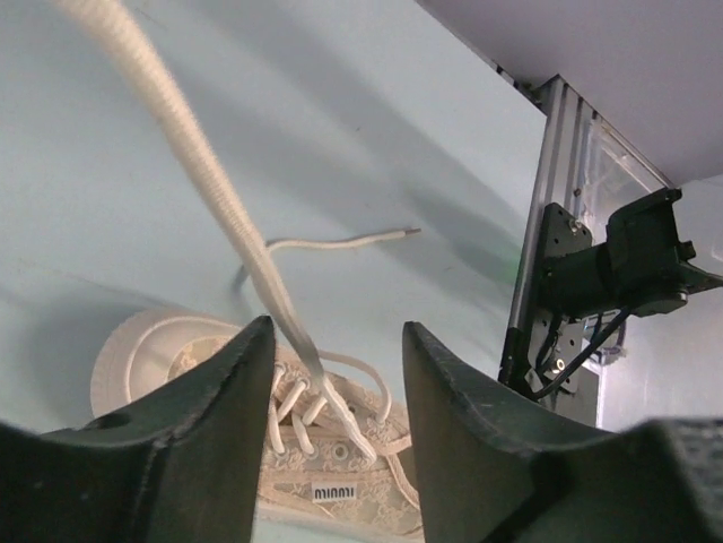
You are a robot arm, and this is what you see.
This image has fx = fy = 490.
Q: depth check: the spot at pixel (174, 213) vs the spot at pixel (580, 344), which is farther
A. the spot at pixel (174, 213) B. the spot at pixel (580, 344)
A: B
Q: What's the camera's distance to the spot at pixel (606, 360)?
A. 15.8 cm B. 51.5 cm C. 28.5 cm
A: B
Q: Need depth of the spot at pixel (130, 257) from the camera.
A. 6.9 cm B. 29.7 cm C. 18.2 cm D. 11.2 cm
A: B
